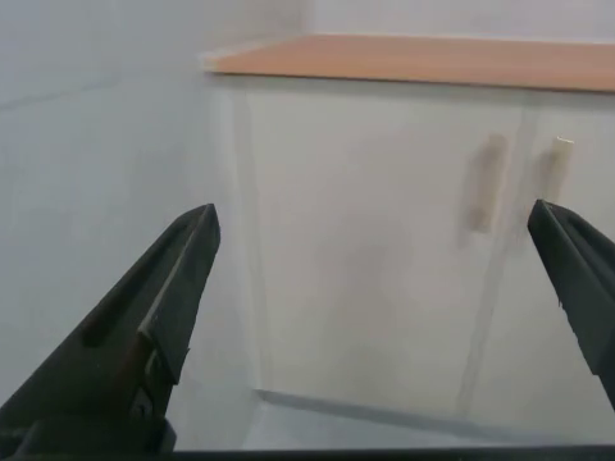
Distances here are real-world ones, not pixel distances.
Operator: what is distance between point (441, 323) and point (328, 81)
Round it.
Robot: 44 cm
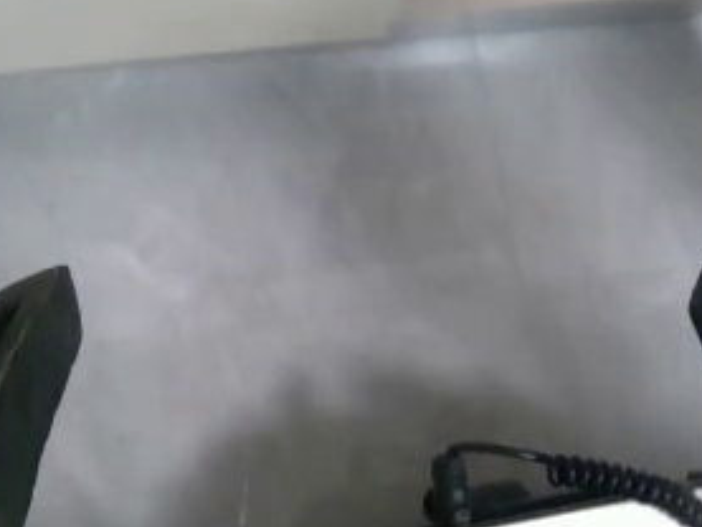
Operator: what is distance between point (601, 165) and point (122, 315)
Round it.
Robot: 50 cm
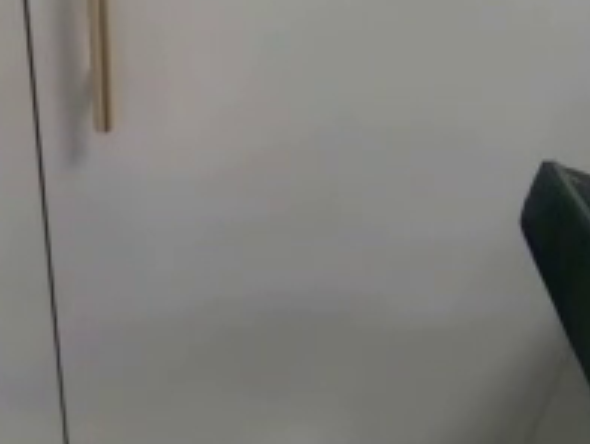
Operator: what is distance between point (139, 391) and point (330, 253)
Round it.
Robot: 20 cm
